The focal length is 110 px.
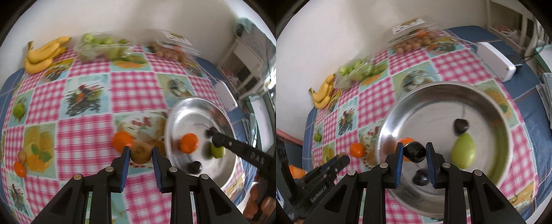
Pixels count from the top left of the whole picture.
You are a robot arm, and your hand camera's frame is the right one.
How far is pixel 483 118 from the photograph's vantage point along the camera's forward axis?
160 millimetres

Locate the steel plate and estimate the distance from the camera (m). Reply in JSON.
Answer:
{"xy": [431, 96], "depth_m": 0.203}

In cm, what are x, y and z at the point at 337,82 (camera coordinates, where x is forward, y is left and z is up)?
(31.4, 29.1, 13.7)

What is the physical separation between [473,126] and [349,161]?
0.767ft

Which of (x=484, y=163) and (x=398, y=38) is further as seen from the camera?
(x=398, y=38)

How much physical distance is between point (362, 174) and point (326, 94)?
0.52 m

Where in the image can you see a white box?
[496, 60]

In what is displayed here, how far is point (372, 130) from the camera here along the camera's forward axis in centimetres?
24.0

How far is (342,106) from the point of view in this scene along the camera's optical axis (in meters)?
0.32

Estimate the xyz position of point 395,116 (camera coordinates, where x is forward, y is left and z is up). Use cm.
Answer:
(20.3, 3.5, 0.4)

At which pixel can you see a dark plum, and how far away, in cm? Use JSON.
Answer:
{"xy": [414, 152], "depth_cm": 11.3}

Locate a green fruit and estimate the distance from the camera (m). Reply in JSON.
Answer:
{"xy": [463, 151], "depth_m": 0.131}

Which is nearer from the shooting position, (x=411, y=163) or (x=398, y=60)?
(x=411, y=163)

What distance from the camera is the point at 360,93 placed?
309 millimetres

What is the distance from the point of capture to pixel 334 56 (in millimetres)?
322

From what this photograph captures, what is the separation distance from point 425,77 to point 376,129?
171mm

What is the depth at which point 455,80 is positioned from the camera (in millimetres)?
214

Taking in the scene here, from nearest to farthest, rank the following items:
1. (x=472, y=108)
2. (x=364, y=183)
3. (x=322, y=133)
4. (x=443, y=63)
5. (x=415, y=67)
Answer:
(x=364, y=183)
(x=472, y=108)
(x=443, y=63)
(x=415, y=67)
(x=322, y=133)

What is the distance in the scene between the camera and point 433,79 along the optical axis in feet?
0.77

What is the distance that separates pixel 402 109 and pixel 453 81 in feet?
0.36

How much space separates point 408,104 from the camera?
205 millimetres
